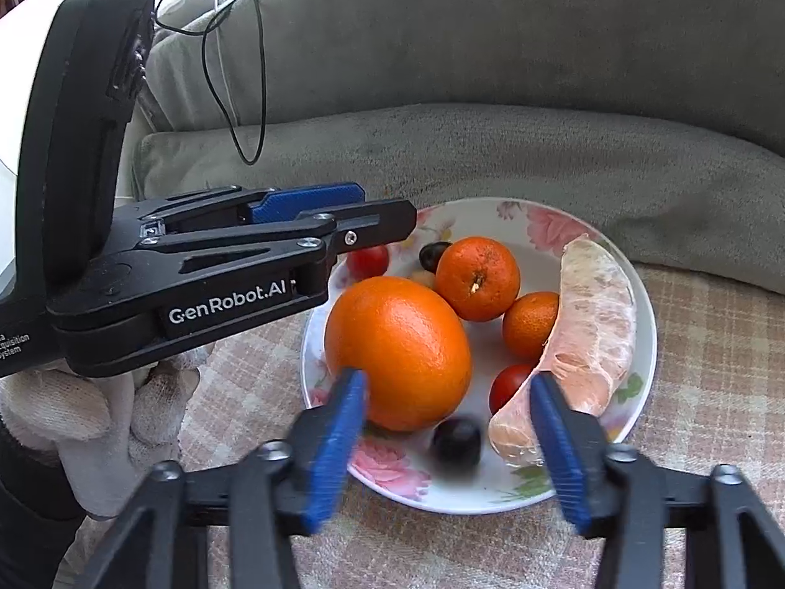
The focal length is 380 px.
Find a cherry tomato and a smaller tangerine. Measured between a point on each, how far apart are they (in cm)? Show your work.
Cherry tomato: at (505, 377), depth: about 16.6 cm
Smaller tangerine: at (477, 276), depth: about 17.3 cm
Offset in the image plane: about 4.7 cm
Depth offset = 17.3 - 16.6 = 0.7 cm
Total distance = sqrt(offset in the image plane^2 + depth offset^2) = sqrt(4.7^2 + 0.7^2) = 4.8 cm
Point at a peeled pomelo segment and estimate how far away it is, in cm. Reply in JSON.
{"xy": [588, 352], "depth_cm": 14.7}
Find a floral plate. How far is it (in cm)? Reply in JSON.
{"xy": [398, 467], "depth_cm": 15.2}
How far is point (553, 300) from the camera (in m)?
0.177
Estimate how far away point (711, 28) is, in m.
0.137
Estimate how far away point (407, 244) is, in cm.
23.7
